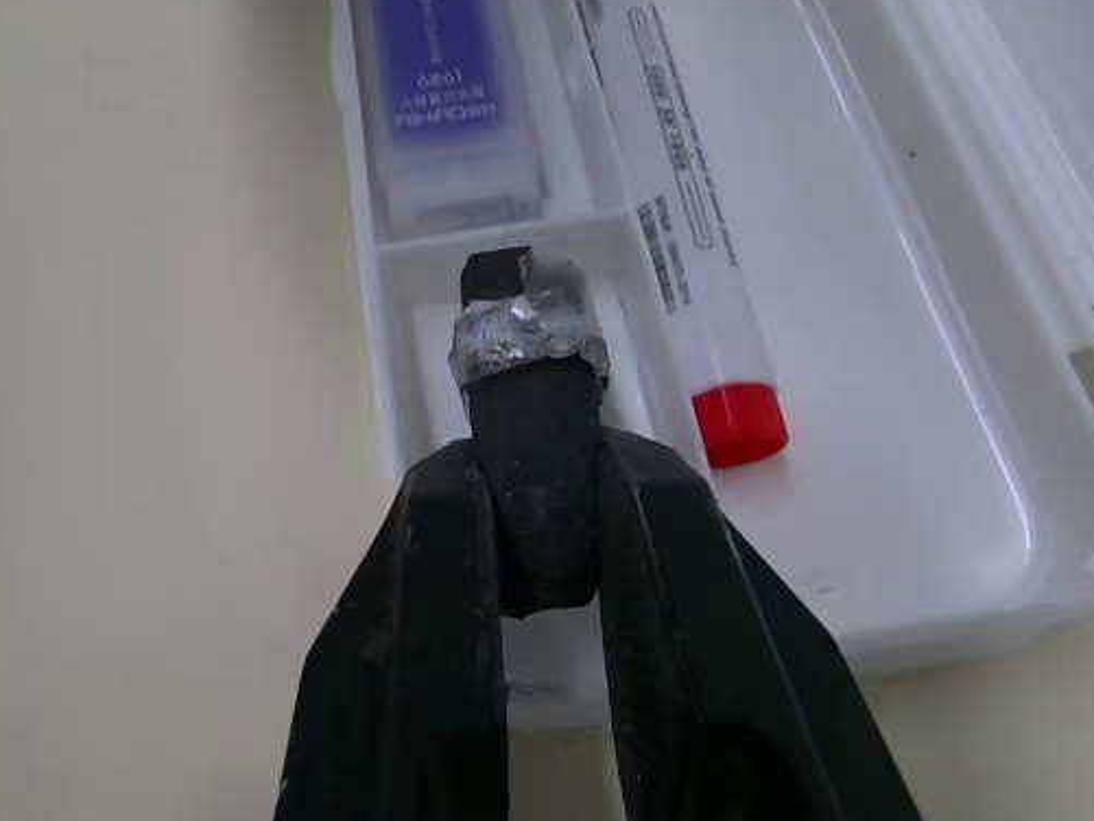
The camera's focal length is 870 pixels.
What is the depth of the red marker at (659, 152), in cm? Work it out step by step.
Actual size: about 1.2 cm
Opposite edges: (623, 163), (699, 142)
Size in the image = sqrt((699 - 623)^2 + (163 - 142)^2) = 79 px
Depth = focal length * actual size / size in the image = 870 * 1.2 / 79 = 13.2 cm
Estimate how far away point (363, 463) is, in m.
0.125
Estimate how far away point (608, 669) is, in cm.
8.1
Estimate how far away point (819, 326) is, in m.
0.129
